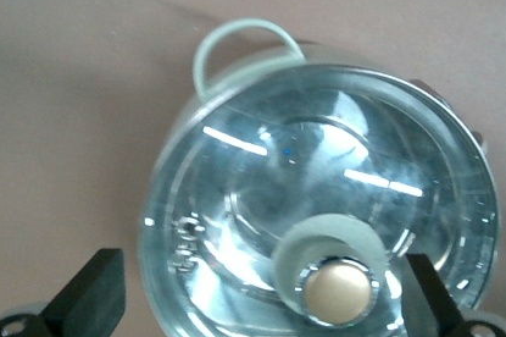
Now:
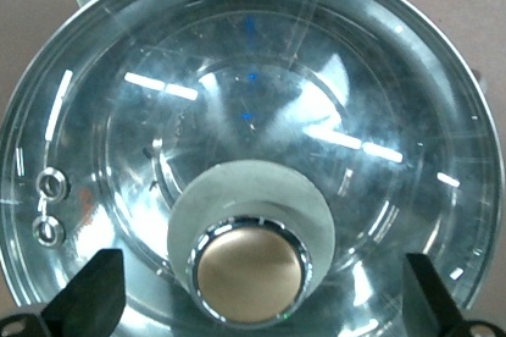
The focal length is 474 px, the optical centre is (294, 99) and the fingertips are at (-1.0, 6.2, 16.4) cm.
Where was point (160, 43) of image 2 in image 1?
[247, 115]
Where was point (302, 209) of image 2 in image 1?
[367, 247]
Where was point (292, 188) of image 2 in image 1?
[359, 232]
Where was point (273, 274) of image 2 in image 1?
[353, 292]
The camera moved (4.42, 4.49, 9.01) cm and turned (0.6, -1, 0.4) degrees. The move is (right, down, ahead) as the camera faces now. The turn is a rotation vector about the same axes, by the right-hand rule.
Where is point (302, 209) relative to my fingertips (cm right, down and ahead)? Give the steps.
Match in image 1: (367, 247)
Lens distortion: small
Without the rotation = (367, 247) rotated by (-0.6, 1, -0.4) degrees = (377, 252)
Shift in x = 377 − 302 = 75 px
Pixels from centre = 377 − 294 = 83 px
Depth = (focal length × move right − pixels from centre × move ahead) / shift = (474 × 4.42 − 83 × 9.01) / 75 = (2095.08 − 747.83) / 75 = 1347.25 / 75 = 18.0 cm
Right of the camera = (x − centre x) × depth / focal length = (302 − 294) × 18.0 / 474 = 0.3 cm
Down from the camera = (y − centre y) × depth / focal length = (209 − 99) × 18.0 / 474 = 4.2 cm
Offset = (right, down, depth) − fingertips = (0.3, 4.2, 18.0) − (-1.0, 6.2, 16.4) = (1.3, -2.0, 1.6) cm
Between the fingers? no
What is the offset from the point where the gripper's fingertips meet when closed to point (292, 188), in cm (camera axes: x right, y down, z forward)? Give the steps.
Match in image 1: (359, 232)
Lens distortion: small
Without the rotation = (359, 232) rotated by (-0.6, 1, -0.4) degrees = (369, 237)
Shift in x = 369 − 292 = 77 px
Pixels from centre = 369 − 294 = 75 px
Depth = (focal length × move right − pixels from centre × move ahead) / shift = (474 × 4.42 − 75 × 9.01) / 77 = (2095.08 − 675.75) / 77 = 1419.33 / 77 = 18.4 cm
Right of the camera = (x − centre x) × depth / focal length = (292 − 294) × 18.4 / 474 = -0.1 cm
Down from the camera = (y − centre y) × depth / focal length = (188 − 99) × 18.4 / 474 = 3.5 cm
Offset = (right, down, depth) − fingertips = (-0.1, 3.5, 18.4) − (-1.0, 6.2, 16.4) = (0.9, -2.7, 2.0) cm
Between the fingers? no
